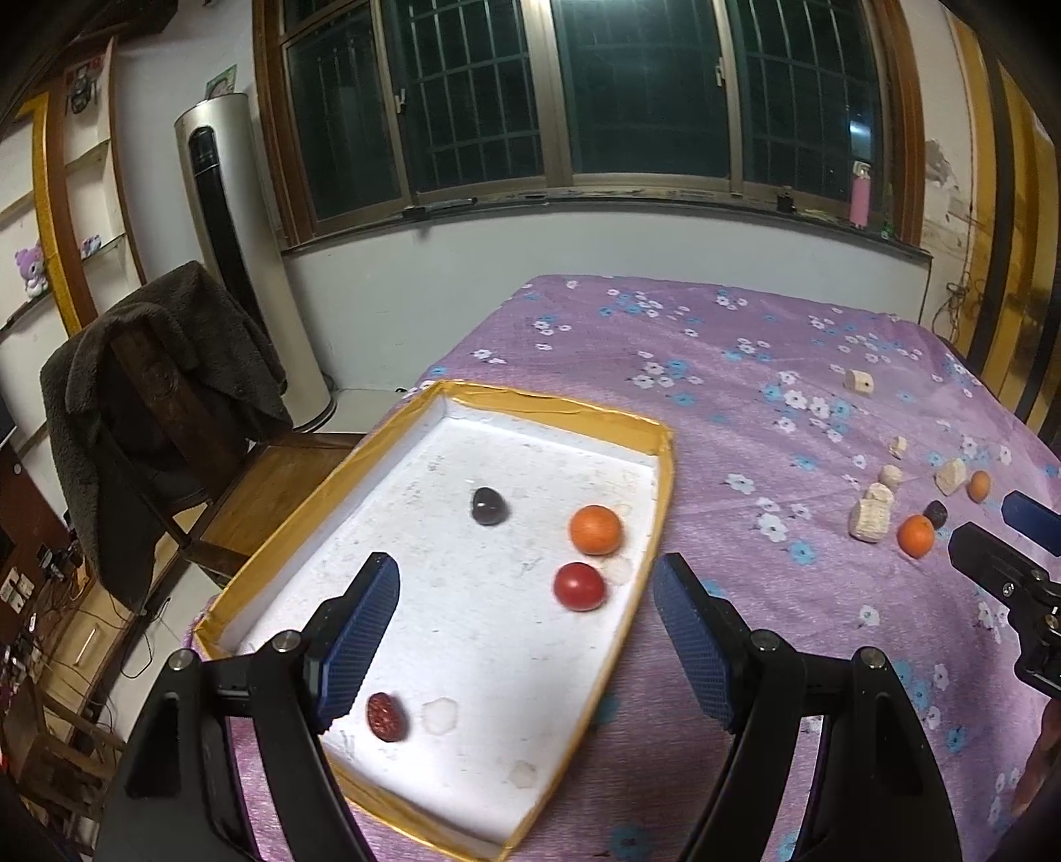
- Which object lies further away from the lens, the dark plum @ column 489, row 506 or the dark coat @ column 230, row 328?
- the dark coat
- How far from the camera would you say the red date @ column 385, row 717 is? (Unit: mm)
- 167 mm
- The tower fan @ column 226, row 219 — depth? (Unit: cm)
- 106.5 cm
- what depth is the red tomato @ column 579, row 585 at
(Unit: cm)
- 21.6 cm
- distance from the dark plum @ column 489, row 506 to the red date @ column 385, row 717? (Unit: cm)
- 15.3 cm
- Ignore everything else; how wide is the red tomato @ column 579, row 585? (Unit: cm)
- 3.1 cm
